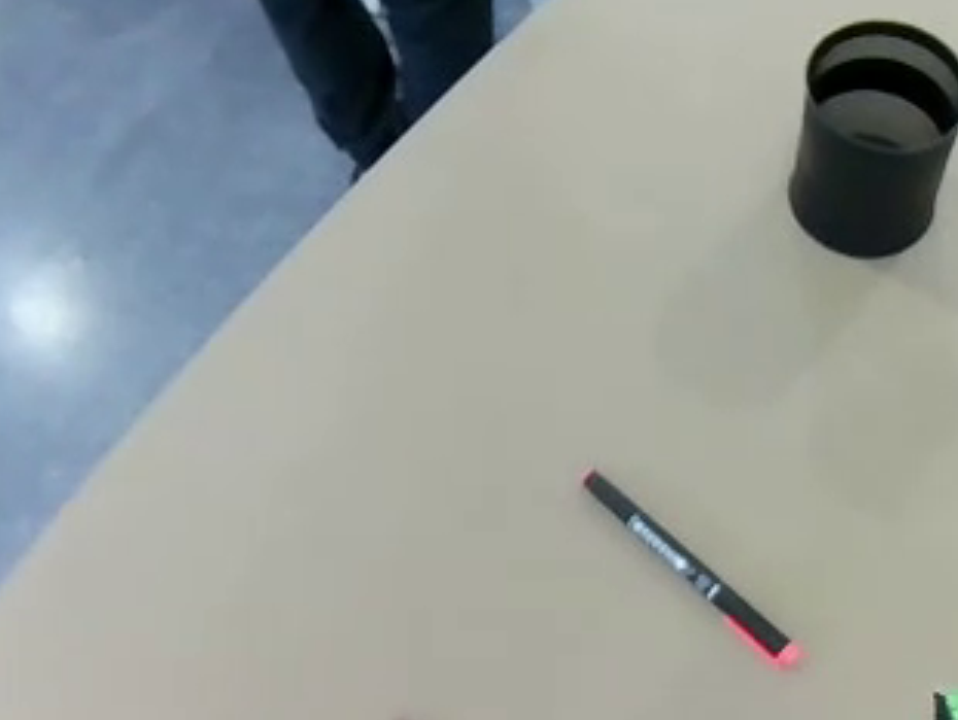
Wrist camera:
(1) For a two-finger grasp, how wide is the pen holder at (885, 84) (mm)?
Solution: approximately 74 mm
